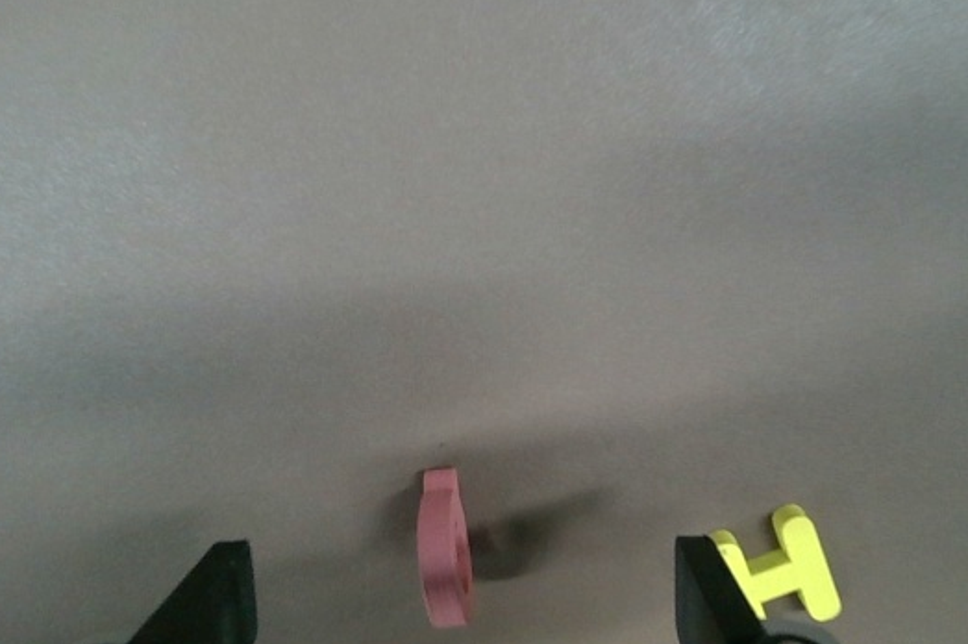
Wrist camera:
The red foam letter at 445,544 is located 0.6 centimeters from the end effector's fingertips.
